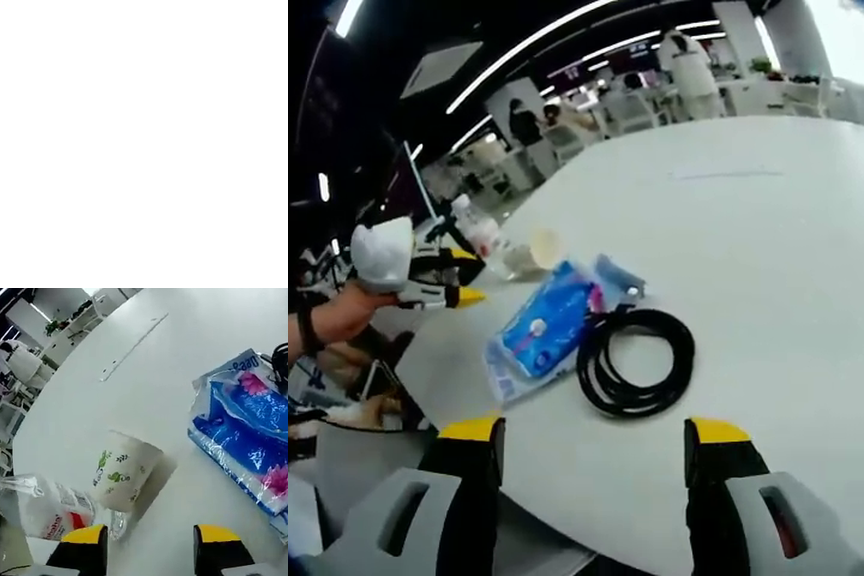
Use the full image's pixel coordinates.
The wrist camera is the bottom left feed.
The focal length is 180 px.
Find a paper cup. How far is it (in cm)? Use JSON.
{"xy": [125, 471], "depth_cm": 17.7}
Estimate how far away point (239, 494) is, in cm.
15.8
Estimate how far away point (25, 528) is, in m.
0.114
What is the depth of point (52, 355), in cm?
239.8
